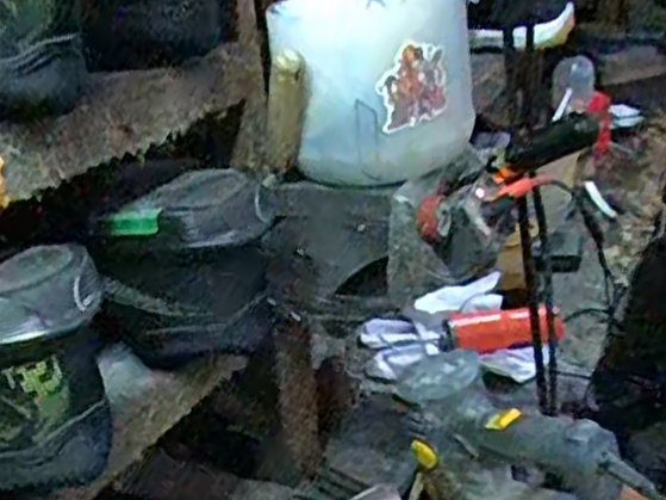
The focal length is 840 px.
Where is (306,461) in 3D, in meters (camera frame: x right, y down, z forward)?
(-0.024, 0.192, 0.754)

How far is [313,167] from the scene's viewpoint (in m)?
0.612

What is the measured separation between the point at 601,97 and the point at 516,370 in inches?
32.73

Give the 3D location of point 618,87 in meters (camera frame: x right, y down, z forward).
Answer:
(0.537, -0.303, 1.645)

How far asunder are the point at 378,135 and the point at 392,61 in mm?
52

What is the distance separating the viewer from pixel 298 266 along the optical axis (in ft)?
2.167

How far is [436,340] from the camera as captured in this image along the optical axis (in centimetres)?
92.0

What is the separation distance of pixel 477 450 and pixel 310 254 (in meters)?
0.227

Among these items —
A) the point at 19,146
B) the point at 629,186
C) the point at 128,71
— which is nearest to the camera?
the point at 19,146

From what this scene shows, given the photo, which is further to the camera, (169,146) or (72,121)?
(169,146)

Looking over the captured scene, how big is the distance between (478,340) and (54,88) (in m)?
0.618

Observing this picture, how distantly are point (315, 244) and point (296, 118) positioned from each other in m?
0.099

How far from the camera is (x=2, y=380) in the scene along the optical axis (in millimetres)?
410

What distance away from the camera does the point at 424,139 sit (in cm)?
60.2

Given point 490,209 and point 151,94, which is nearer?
point 151,94

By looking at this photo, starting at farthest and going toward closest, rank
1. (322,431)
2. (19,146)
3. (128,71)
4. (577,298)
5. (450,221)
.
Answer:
1. (577,298)
2. (322,431)
3. (450,221)
4. (128,71)
5. (19,146)

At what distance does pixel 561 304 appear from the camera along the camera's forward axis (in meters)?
0.983

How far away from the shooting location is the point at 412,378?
0.709 meters

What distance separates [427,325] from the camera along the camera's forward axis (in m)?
0.938

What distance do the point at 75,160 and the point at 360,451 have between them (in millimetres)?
396

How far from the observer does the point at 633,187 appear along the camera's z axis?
1319 millimetres

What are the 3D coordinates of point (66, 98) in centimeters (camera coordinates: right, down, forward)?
(-14.4, -8.1, 45.5)
